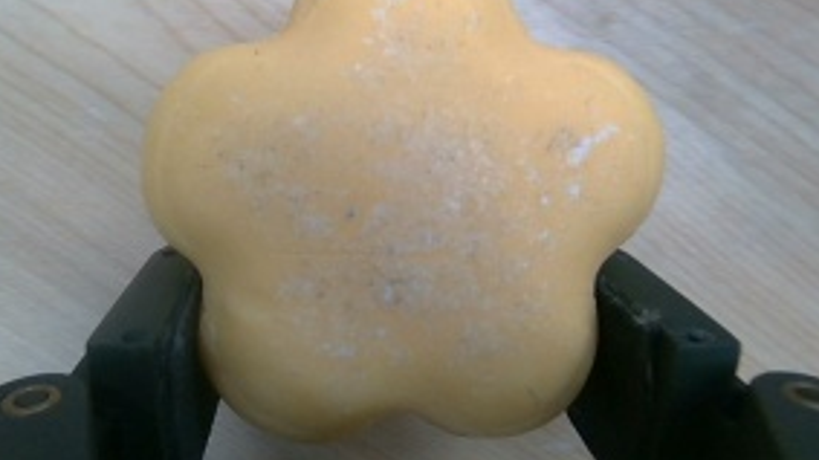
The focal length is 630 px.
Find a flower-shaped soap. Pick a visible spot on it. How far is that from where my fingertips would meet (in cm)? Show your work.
Where the fingertips would meet: at (398, 299), depth ≈ 11.2 cm
Flower-shaped soap: at (403, 183), depth ≈ 7.1 cm
Ahead = object depth − fingertip depth = 7.1 − 11.2 = -4.1 cm
Right of the fingertips ≈ -0.3 cm
Down from the fingertips ≈ -1.5 cm
Straight-line distance = √(ahead² + right² + down²) = √((-4.1)² + (-0.3)² + (-1.5)²) = 4.4 cm
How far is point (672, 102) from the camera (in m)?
0.11
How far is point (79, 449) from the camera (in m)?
0.06
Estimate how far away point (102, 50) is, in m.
0.11
